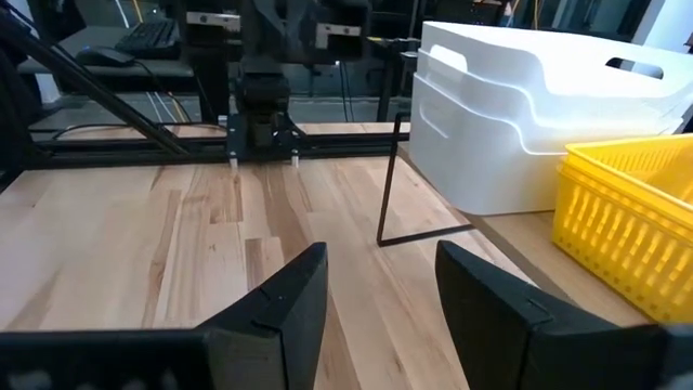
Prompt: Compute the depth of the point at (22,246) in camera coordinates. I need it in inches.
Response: 15.8 inches

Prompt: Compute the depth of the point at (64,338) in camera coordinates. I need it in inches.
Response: 1.4 inches

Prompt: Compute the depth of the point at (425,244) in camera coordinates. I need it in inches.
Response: 19.0 inches

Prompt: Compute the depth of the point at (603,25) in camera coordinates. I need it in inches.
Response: 151.1 inches

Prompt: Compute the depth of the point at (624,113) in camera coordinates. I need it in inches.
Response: 10.0 inches

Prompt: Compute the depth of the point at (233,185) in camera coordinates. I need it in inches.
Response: 22.0 inches

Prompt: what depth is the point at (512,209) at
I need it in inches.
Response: 11.1 inches

